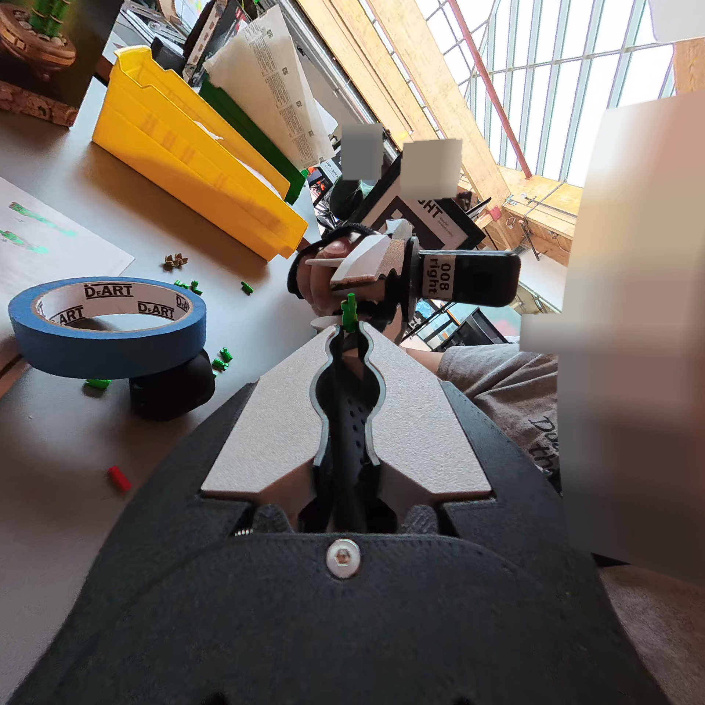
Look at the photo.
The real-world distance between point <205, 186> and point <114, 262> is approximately 22.3 centimeters.
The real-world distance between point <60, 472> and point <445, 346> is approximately 217.9 centimeters.
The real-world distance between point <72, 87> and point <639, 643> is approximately 74.5 centimeters.
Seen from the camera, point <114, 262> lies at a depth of 26.6 centimeters.
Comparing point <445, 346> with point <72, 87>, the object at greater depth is point <445, 346>.
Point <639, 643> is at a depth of 23.8 centimeters.
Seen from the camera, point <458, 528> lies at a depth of 5.8 centimeters.
